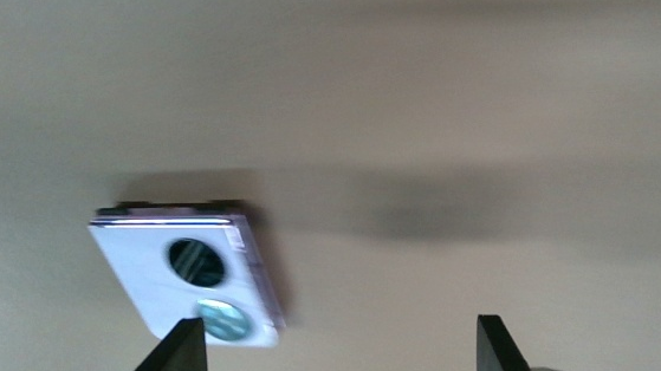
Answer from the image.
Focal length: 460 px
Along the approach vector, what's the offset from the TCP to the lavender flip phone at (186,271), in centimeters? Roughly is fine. About 6 cm.
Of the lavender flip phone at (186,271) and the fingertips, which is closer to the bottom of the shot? The fingertips.
